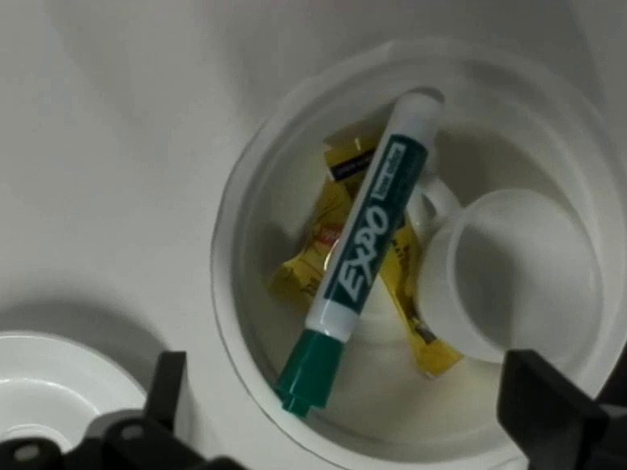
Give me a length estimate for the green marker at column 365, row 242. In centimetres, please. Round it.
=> Approximately 12 cm
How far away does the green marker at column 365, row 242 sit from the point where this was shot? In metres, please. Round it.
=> Approximately 0.19 m
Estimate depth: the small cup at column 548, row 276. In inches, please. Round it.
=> Approximately 8 in
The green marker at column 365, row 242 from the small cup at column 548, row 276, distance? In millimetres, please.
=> Approximately 68 mm
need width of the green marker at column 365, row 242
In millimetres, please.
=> Approximately 16 mm
